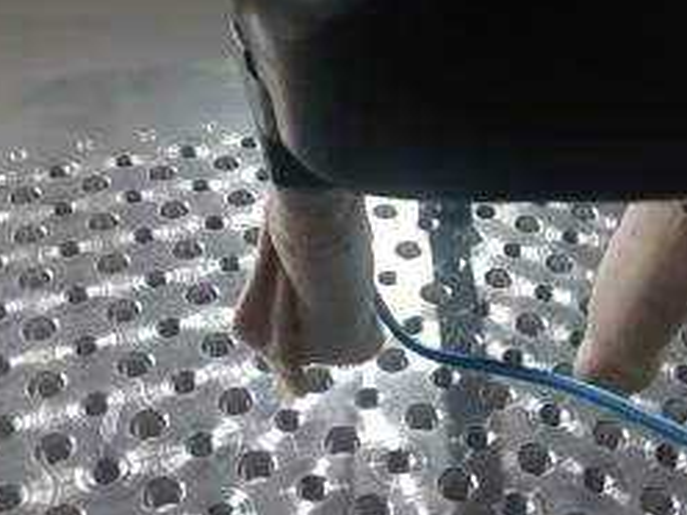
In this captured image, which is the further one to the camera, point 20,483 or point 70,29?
point 70,29

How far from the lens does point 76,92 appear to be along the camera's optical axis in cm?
31.5

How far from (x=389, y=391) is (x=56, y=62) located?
0.202 metres

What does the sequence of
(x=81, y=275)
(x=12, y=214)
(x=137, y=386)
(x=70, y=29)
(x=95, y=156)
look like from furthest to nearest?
1. (x=70, y=29)
2. (x=95, y=156)
3. (x=12, y=214)
4. (x=81, y=275)
5. (x=137, y=386)

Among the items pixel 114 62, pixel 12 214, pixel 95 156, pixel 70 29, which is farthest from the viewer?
pixel 70 29

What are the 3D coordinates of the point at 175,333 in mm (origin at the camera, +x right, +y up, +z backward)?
(-43, -20, -227)

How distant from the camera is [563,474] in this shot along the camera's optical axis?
185 mm

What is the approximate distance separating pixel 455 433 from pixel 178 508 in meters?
0.063

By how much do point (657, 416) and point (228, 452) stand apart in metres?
0.099

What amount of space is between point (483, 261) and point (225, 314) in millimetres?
75

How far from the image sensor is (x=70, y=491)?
0.609 ft

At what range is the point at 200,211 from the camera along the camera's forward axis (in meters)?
0.261

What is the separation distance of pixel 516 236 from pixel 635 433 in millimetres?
78

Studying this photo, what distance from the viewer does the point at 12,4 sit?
37.1 cm

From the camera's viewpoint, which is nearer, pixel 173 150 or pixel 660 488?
pixel 660 488

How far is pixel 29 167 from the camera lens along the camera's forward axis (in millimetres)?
279

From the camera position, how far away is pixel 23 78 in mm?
323

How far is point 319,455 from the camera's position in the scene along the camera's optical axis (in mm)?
191

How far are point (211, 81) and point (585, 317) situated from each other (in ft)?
0.561

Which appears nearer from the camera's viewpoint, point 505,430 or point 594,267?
point 505,430

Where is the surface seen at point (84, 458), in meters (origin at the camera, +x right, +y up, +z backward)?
(-0.056, -0.044, -0.192)

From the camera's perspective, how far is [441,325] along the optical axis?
0.223 m

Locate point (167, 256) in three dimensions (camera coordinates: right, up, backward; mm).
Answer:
(-49, 0, -245)
